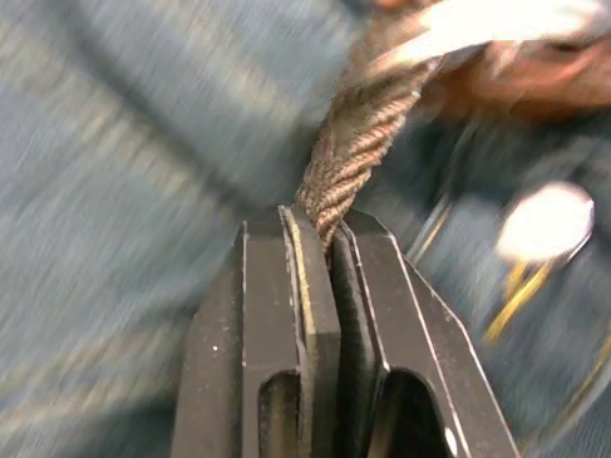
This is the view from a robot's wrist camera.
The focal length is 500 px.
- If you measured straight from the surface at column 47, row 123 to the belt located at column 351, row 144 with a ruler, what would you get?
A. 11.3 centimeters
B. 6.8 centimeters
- B
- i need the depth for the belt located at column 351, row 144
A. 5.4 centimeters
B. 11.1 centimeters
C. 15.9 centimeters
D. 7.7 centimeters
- D
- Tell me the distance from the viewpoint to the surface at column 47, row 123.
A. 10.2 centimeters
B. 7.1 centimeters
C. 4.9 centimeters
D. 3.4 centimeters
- A
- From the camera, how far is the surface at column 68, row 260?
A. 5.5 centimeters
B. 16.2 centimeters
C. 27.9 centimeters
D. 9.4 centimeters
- D
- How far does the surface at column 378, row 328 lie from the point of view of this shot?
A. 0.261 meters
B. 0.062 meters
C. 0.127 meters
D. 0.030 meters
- B
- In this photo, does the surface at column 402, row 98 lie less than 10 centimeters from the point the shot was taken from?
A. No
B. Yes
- B
